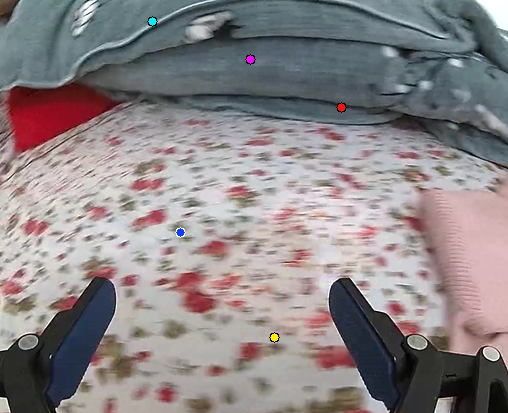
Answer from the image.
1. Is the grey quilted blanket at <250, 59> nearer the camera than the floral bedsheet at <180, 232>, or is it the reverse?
floral bedsheet
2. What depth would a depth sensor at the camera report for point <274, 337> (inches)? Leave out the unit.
6.8
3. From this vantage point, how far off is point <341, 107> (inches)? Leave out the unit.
15.8
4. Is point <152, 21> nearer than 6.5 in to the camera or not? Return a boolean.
false
